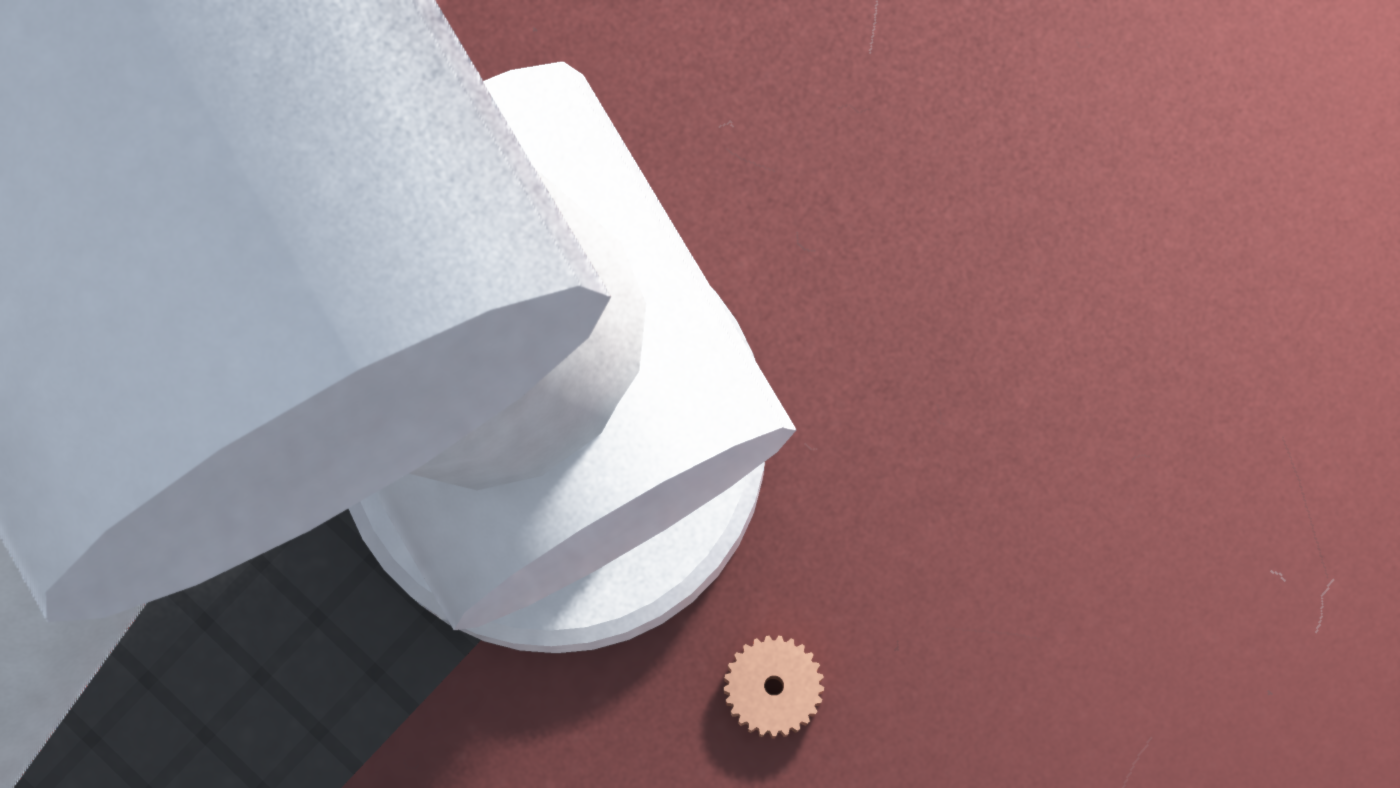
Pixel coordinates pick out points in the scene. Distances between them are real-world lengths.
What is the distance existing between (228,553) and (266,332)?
2.96 inches

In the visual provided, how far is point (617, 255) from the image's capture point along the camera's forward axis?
649mm

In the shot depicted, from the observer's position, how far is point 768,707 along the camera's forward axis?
835 mm

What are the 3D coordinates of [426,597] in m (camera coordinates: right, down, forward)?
(-0.075, 0.056, 0.823)

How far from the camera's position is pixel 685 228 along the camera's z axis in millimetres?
873

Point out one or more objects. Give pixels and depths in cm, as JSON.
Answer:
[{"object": "gear", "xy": [781, 669], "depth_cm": 83.7}]

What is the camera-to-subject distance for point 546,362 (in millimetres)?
448

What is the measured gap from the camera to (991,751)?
33.41 inches

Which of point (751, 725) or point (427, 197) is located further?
point (751, 725)

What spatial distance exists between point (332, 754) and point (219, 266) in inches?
18.98

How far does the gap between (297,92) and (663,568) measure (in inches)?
17.31

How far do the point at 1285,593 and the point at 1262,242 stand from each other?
102 millimetres

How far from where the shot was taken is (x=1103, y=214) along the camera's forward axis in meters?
0.873

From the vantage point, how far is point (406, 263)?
39.0 cm

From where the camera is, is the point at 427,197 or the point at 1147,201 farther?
the point at 1147,201

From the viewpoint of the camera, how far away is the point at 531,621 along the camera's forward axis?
2.690 feet

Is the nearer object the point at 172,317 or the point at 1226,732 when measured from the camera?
the point at 172,317

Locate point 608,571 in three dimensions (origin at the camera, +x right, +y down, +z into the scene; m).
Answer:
(-0.025, 0.049, 0.822)
